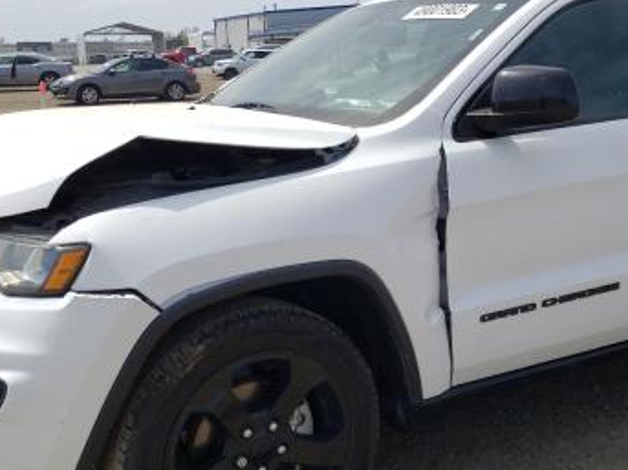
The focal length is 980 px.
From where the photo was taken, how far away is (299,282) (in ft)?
9.77

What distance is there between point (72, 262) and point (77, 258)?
0.05 ft

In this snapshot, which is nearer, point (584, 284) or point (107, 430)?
point (107, 430)

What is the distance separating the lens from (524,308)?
10.8ft

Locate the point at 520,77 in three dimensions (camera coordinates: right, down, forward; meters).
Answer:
(0.65, -0.50, 3.06)

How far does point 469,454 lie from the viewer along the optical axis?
12.5 ft

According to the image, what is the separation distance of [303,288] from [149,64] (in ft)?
94.7

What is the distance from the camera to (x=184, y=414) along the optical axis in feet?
9.20

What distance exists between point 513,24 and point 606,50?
47 centimetres

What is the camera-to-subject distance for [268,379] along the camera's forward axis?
9.79 ft

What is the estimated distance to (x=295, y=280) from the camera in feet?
9.51

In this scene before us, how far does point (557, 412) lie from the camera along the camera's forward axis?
13.6 feet

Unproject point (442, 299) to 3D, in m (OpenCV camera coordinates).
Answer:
(0.41, 0.21, 3.15)

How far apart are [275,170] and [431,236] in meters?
0.54

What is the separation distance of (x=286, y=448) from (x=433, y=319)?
2.01 feet

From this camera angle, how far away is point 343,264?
295 cm

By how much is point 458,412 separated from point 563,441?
19.7 inches

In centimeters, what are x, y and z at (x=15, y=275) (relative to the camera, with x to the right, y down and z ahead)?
(-79, 11, 273)

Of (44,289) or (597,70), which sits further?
(597,70)

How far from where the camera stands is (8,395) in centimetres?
264

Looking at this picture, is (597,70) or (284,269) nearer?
(284,269)
